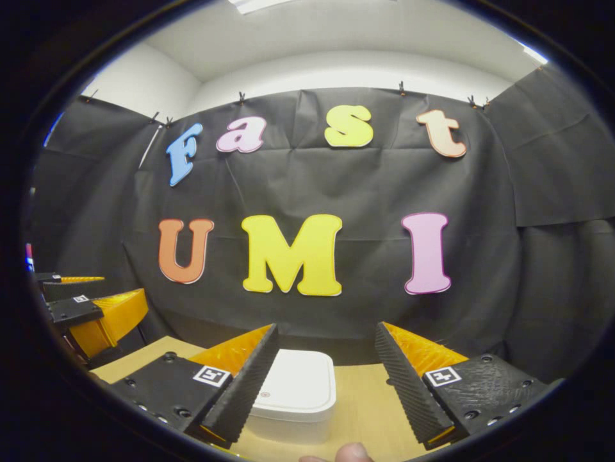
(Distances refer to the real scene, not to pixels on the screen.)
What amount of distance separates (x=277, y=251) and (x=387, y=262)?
0.365 metres

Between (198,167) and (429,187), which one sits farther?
(198,167)

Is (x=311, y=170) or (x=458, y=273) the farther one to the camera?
(x=311, y=170)

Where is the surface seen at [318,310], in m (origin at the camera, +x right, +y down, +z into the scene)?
(0.030, 0.300, 0.630)

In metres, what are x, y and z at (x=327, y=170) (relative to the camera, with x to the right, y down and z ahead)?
(0.070, -0.252, 0.717)

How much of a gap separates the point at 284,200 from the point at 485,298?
85.5 cm

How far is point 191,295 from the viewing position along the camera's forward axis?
2.303ft

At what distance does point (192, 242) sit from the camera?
752 millimetres

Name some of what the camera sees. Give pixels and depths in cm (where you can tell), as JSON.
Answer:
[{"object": "black cloth wall", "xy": [494, 256], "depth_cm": 49.3}, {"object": "bin", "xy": [295, 398]}, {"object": "table", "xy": [366, 410]}]

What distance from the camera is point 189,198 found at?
0.801m

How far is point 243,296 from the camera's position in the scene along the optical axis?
679 millimetres

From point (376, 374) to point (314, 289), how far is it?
44.1cm

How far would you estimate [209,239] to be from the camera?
2.435 feet

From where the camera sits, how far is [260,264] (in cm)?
68.8

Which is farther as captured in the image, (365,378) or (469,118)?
(469,118)

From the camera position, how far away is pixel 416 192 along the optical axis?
2.045 feet

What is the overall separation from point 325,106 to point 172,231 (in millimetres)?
938

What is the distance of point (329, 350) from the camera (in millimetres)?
604
